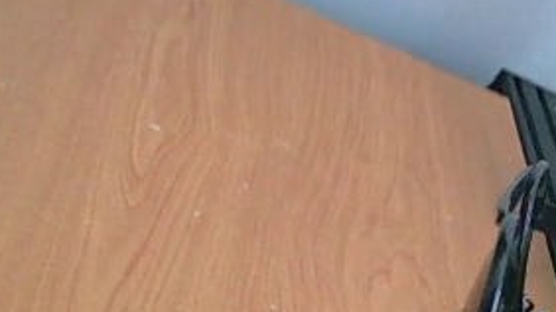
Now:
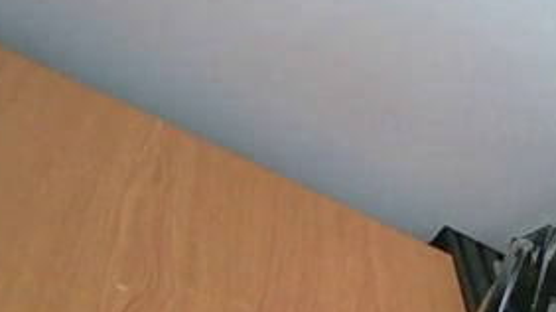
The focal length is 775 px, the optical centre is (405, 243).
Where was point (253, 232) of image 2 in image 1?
[294, 72]
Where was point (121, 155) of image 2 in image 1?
out of view
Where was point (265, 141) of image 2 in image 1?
out of view
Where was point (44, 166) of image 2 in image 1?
[70, 4]
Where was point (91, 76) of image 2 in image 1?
out of view
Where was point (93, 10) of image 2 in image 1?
out of view
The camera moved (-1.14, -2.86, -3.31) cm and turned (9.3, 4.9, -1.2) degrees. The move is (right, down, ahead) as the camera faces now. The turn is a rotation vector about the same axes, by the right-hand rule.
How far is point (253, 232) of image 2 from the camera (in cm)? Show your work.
In image 1: (294, 72)
Lens distortion: small
With the camera's turn undone = (294, 72) rotated by (-9.3, -4.9, 1.2) degrees = (231, 196)
Shift in y = 196 − 232 = -36 px
Pixels from centre = 196 − 243 = -47 px
Depth = (focal length × move down − pixels from centre × move ahead) / shift = (775 × (-2.86) − (-47) × (-3.31)) / (-36) = (-2216.5 − 155.57) / (-36) = -2372.07 / (-36) = 65.9 cm
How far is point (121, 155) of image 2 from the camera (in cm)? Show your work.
In image 1: out of view, so can't triangulate
Estimated depth ≈ 63.6 cm
